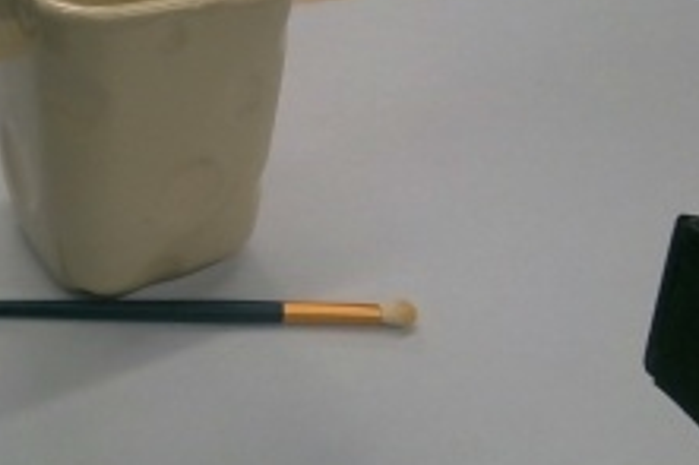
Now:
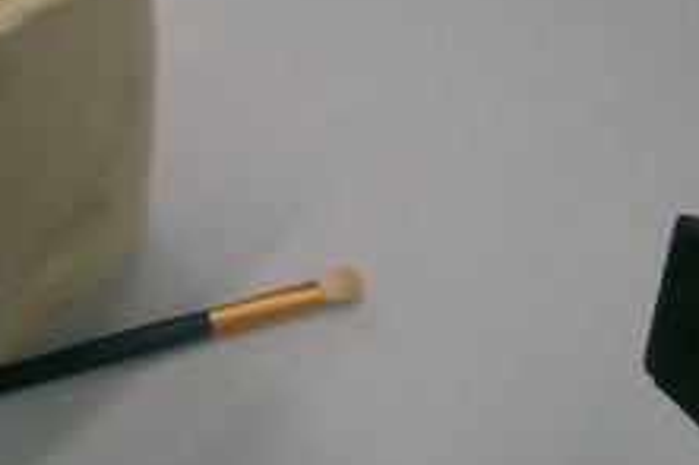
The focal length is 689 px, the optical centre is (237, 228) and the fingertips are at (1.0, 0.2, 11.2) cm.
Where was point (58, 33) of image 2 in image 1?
[220, 23]
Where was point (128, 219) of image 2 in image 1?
[237, 211]
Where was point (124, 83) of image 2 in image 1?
[253, 78]
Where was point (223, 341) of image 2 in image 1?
[290, 330]
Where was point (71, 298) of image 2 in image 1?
[181, 265]
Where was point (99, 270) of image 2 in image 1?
[209, 248]
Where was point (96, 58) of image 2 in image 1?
[240, 51]
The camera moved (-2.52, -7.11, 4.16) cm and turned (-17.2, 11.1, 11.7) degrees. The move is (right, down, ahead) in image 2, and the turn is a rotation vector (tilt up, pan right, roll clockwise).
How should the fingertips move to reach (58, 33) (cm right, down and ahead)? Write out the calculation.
In image 1: (220, 23)
Lens distortion: small
Without the rotation = (220, 23) rotated by (17.2, -11.1, -11.7) degrees = (-3, -219)
Disparity in y = -219 - 33 = -252 px
Pixels from centre = -219 - 228 = -447 px
Depth = (focal length × move down - pixels from centre × move ahead) / disparity = (689 × (-7.11) - (-447) × 4.16) / (-252) = (-4898.79 - (-1859.52)) / (-252) = -3039.27 / (-252) = 12.1 cm
Right of the camera = (x - centre x) × depth / focal length = (58 - 237) × 12.1 / 689 = -3.1 cm
Down from the camera = (y - centre y) × depth / focal length = (33 - 228) × 12.1 / 689 = -3.4 cm
From the fingertips = (right, down, depth) - fingertips = (-3.1, -3.4, 12.1) - (1.0, 0.2, 11.2) = (-4.1, -3.6, 0.9) cm
Would the fingertips close on that exact spot? no
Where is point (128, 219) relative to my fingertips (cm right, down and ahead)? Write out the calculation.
In image 1: (237, 211)
Lens distortion: small
Without the rotation = (237, 211) rotated by (17.2, -11.1, -11.7) degrees = (72, 9)
Disparity in y = 9 - 219 = -210 px
Pixels from centre = 9 - 228 = -219 px
Depth = (focal length × move down - pixels from centre × move ahead) / disparity = (689 × (-7.11) - (-219) × 4.16) / (-210) = (-4898.79 - (-911.04)) / (-210) = -3987.75 / (-210) = 19.0 cm
Right of the camera = (x - centre x) × depth / focal length = (128 - 237) × 19.0 / 689 = -3.0 cm
Down from the camera = (y - centre y) × depth / focal length = (219 - 228) × 19.0 / 689 = -0.2 cm
From the fingertips = (right, down, depth) - fingertips = (-3.0, -0.2, 19.0) - (1.0, 0.2, 11.2) = (-4.0, -0.4, 7.8) cm
Would the fingertips close on that exact spot? no
